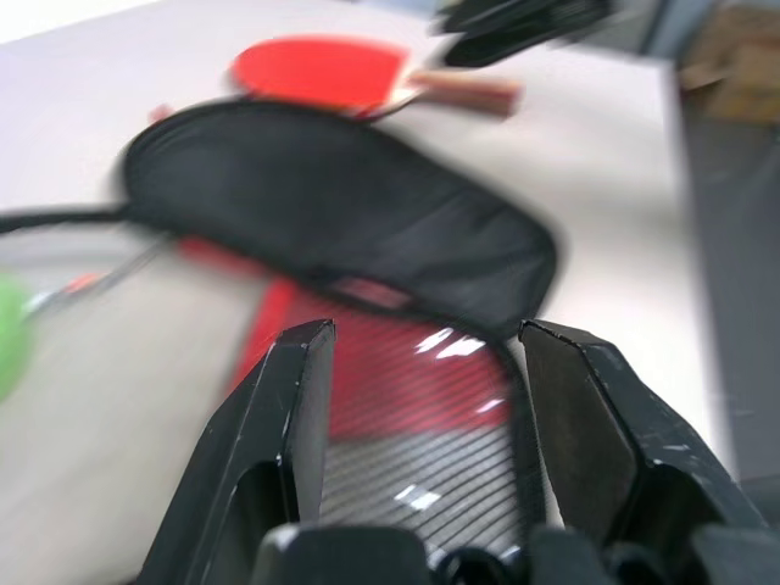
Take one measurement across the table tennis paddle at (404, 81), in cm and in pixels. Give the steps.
Physical size ~ 25.2 cm
Opposite edges: (238, 56), (517, 99)
Size in the image = sqrt((517 - 238)**2 + (99 - 56)**2) = 282 px
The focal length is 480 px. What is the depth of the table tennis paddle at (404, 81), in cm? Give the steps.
Distance from the camera = focal length * physical size / size in the image = 480 * 25.2 / 282 = 42.9 cm
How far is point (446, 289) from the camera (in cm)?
23.4
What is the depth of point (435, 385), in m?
0.196
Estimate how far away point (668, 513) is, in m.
0.063
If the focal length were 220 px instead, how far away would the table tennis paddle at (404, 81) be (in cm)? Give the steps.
Distance from the camera = focal length * physical size / size in the image = 220 * 25.2 / 282 = 19.7 cm
